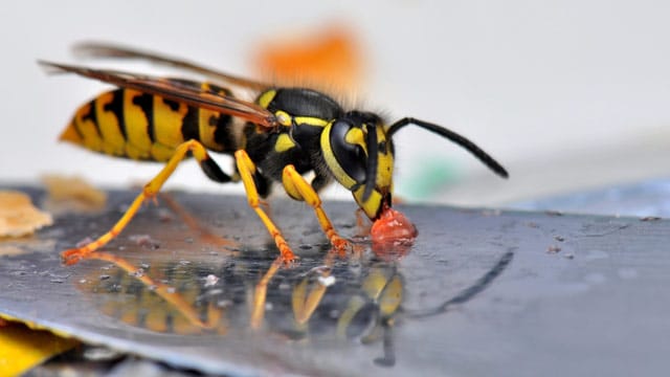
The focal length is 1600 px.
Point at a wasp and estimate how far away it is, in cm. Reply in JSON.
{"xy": [240, 134], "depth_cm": 6.2}
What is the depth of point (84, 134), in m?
0.065
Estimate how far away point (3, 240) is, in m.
0.055
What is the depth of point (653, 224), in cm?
5.0
